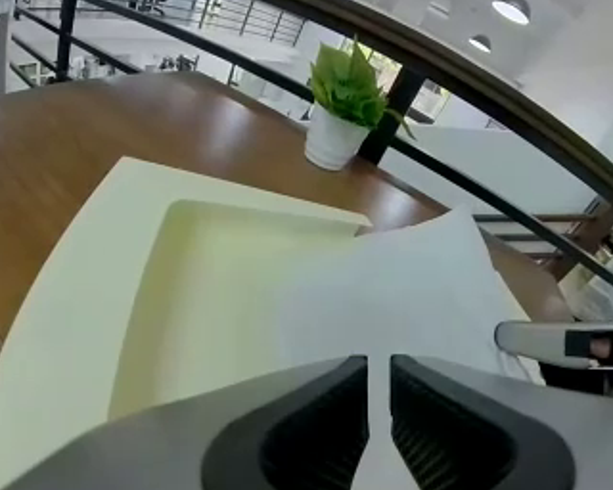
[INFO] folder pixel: (x=129, y=288)
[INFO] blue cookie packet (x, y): Not in the image
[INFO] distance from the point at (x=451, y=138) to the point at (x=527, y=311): 65.8 inches
